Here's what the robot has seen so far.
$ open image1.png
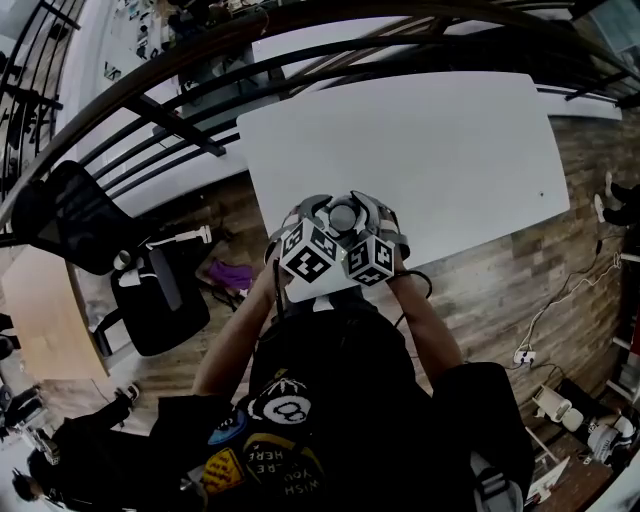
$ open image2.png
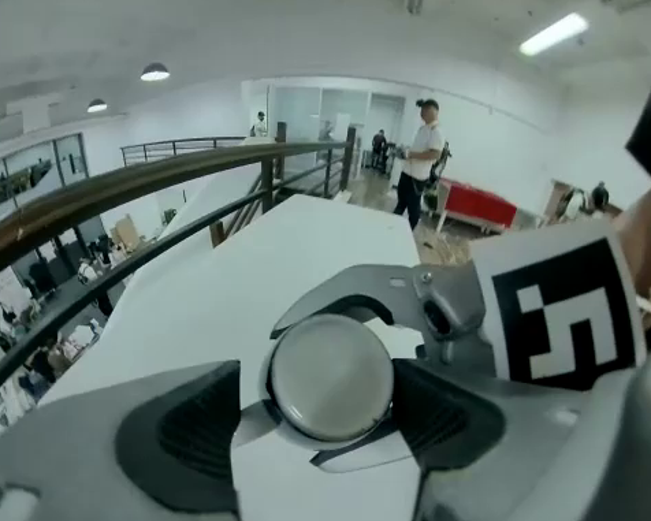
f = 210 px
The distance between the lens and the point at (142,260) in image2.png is 0.447 metres.
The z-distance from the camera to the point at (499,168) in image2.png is 3.131 metres.
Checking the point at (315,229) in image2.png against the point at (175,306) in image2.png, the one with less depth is the point at (175,306) in image2.png.
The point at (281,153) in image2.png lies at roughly 1.023 metres from the camera.
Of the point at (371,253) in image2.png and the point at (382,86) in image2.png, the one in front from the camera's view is the point at (371,253) in image2.png.
